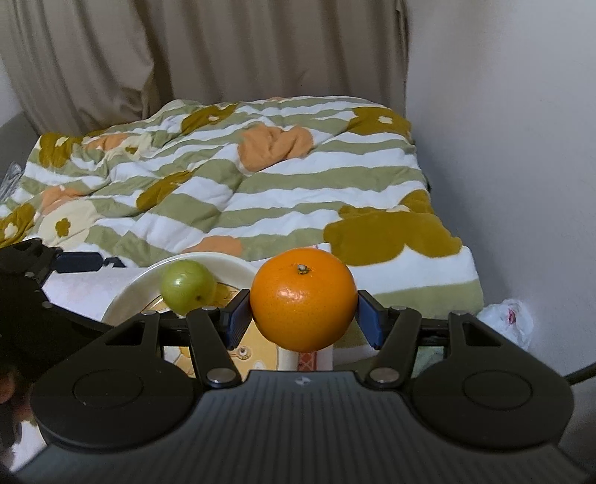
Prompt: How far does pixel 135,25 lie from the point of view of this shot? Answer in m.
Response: 0.767 metres

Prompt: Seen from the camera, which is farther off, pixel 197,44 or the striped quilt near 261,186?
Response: pixel 197,44

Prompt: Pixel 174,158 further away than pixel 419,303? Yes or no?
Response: yes

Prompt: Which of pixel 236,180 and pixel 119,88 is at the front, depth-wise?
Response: pixel 236,180

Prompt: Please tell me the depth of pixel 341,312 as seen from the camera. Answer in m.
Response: 0.115 metres

